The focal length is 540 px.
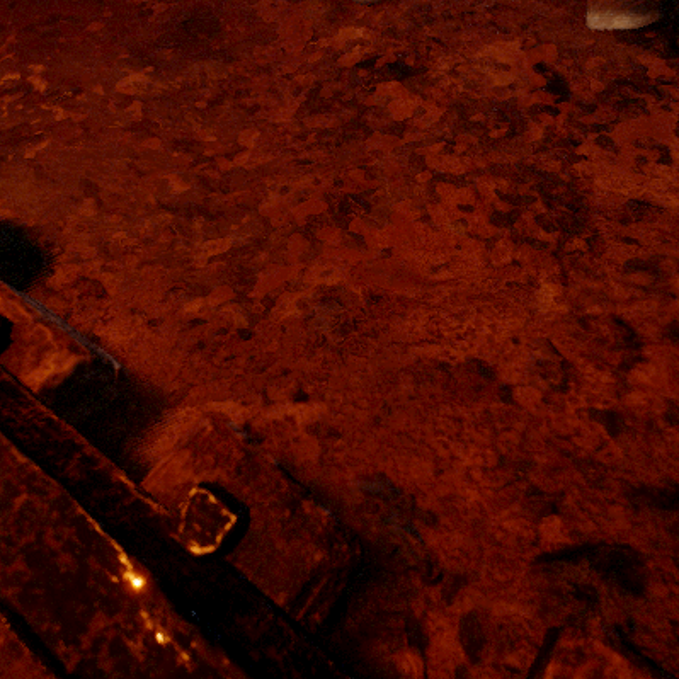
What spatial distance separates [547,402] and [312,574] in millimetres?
396

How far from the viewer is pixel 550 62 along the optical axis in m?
1.11

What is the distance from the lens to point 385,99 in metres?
1.17

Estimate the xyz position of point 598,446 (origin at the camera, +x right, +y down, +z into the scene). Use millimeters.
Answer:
(326, 132, 673)

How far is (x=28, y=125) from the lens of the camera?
1289 millimetres

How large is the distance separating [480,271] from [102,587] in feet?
2.18

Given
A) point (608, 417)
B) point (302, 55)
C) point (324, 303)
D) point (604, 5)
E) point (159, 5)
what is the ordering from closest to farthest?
1. point (608, 417)
2. point (324, 303)
3. point (604, 5)
4. point (302, 55)
5. point (159, 5)

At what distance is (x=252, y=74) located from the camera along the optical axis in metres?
1.29

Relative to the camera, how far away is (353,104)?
117 centimetres

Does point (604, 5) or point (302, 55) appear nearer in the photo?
point (604, 5)

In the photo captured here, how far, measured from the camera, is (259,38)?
1.35m

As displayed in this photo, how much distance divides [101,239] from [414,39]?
83 cm

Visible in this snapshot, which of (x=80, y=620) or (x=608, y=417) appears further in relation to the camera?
(x=608, y=417)

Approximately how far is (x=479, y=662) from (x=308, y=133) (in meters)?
1.01

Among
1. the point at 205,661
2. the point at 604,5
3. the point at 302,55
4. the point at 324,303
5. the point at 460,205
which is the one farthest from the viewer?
the point at 302,55

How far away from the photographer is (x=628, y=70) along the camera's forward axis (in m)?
1.06

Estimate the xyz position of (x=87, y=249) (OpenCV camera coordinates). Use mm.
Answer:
(-484, -180, 1080)

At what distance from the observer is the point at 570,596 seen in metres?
0.59

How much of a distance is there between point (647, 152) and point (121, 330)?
1.00 metres

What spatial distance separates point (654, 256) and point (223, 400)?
701 mm

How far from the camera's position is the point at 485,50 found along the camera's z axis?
118 centimetres

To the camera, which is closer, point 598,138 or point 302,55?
point 598,138

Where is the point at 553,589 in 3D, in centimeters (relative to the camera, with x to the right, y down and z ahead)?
(24, 27, 61)
